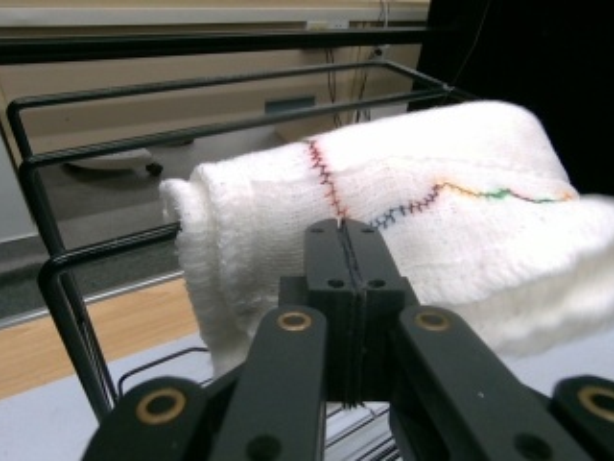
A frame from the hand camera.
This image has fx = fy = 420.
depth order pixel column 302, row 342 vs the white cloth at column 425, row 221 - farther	The white cloth at column 425, row 221
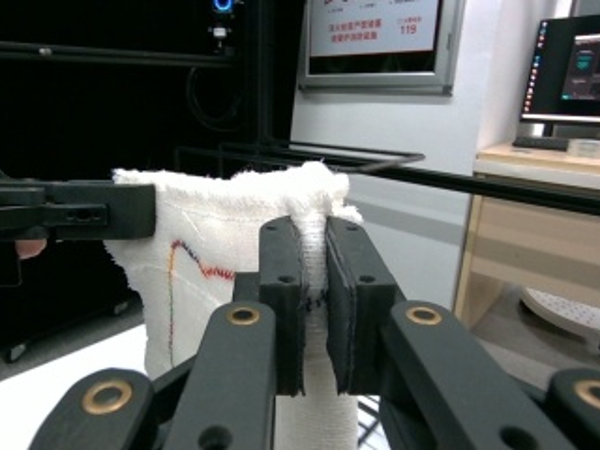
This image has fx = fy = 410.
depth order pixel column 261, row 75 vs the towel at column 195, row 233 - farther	Pixel column 261, row 75
